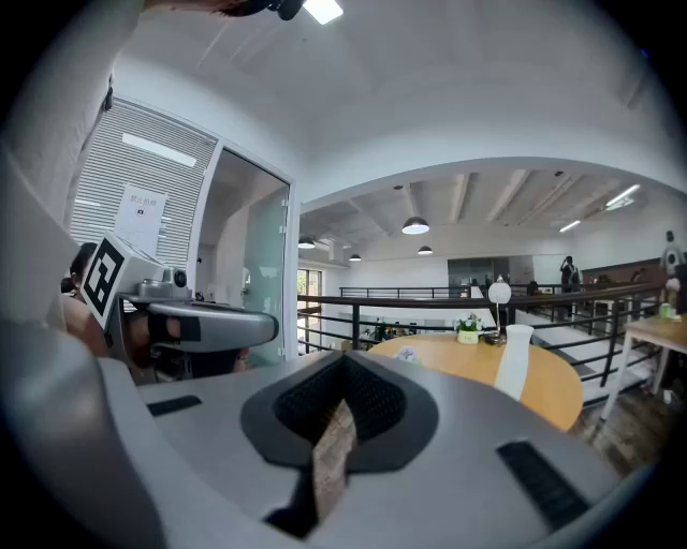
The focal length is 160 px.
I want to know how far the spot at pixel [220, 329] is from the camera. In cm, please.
10.2 centimeters
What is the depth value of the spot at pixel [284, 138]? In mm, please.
1579 millimeters
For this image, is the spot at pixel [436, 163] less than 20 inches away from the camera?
no
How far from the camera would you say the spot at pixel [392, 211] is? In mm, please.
4618 millimeters
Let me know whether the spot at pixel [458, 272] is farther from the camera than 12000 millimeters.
no
